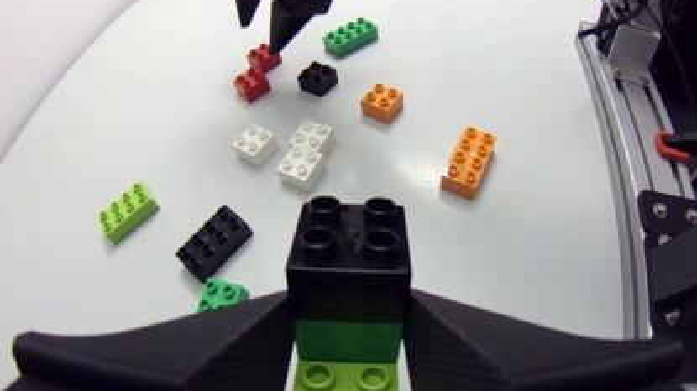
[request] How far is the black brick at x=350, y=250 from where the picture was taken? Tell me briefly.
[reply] The camera is separated from the black brick at x=350, y=250 by 9.8 centimeters.
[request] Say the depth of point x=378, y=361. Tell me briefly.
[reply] Measured from the camera, point x=378, y=361 is 10.5 centimeters away.
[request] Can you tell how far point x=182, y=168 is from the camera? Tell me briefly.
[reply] Relative to the camera, point x=182, y=168 sits at a depth of 37.8 centimeters.
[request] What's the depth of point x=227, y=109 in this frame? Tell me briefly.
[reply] Point x=227, y=109 appears at a camera distance of 41.8 centimeters.
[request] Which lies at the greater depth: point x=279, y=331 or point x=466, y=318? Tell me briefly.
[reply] Of point x=279, y=331 and point x=466, y=318, the one farther from the camera is point x=279, y=331.
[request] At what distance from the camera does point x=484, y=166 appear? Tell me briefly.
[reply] The range from the camera to point x=484, y=166 is 31.2 centimeters.
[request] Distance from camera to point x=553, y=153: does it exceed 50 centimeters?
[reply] no
